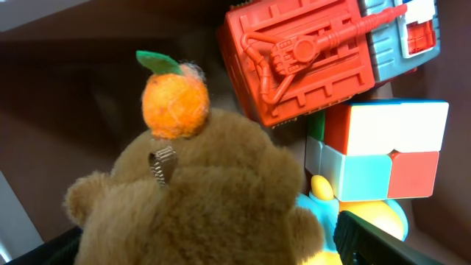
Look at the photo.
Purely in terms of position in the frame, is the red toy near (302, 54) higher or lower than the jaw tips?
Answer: higher
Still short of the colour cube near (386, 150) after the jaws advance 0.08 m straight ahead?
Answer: no
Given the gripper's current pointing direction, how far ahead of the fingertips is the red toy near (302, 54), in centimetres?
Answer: 2.4 cm
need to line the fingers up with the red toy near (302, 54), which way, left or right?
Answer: right
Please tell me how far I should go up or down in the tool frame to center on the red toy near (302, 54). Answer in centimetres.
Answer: up by 6.0 cm
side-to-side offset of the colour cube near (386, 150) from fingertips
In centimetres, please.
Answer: right by 7.7 cm
